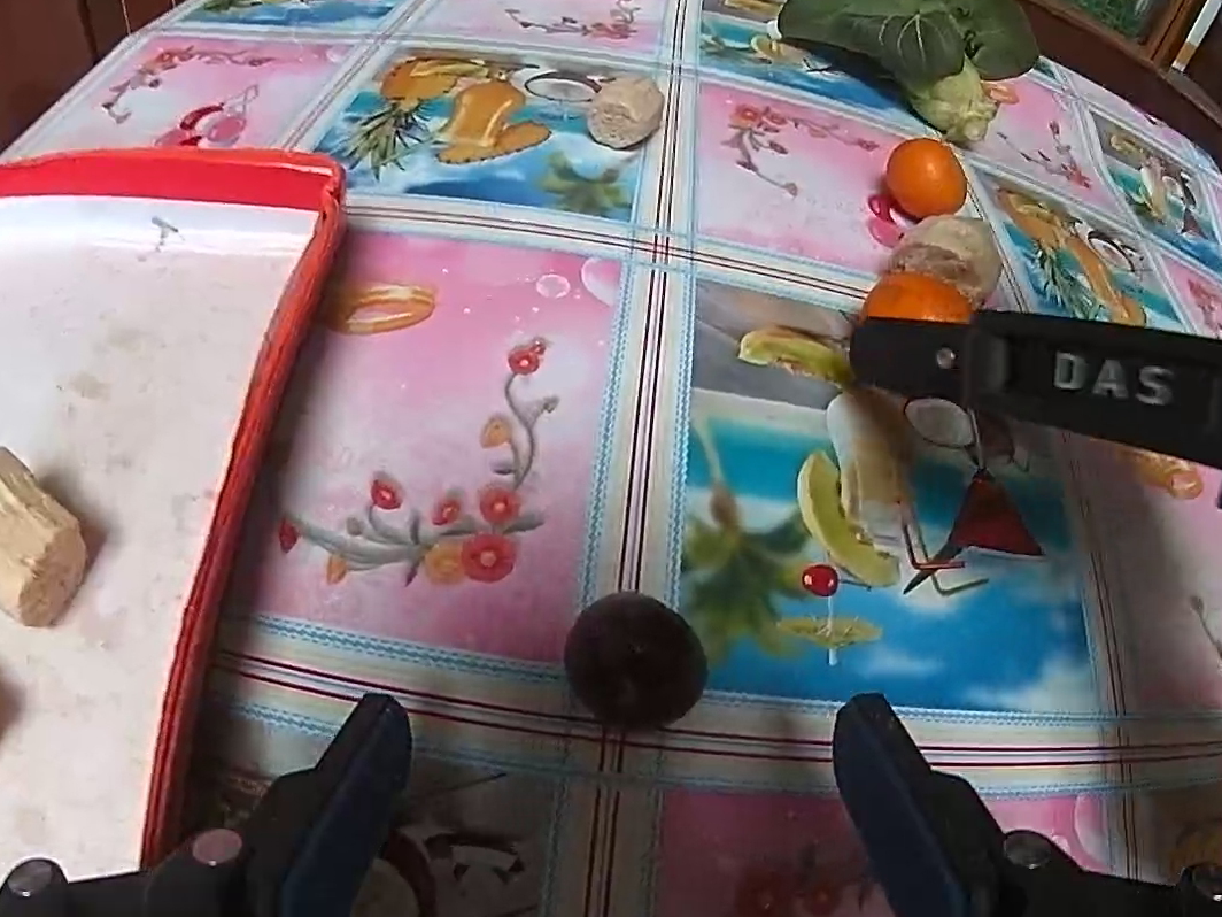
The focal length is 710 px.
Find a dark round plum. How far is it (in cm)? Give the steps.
Position in the image: (636, 660)
Edge pixels: (581, 611), (686, 715)
Span in the image = √((686 - 581)² + (715 - 611)²) = 148 px
Physical span ≈ 2.8 cm
Distance = focal length · physical span / span in the image = 710 · 2.8 / 148 = 13.4 cm
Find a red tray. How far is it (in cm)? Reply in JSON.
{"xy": [263, 416], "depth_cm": 13.2}
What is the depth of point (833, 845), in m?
0.131
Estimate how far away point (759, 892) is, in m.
0.124
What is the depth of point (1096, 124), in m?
0.352
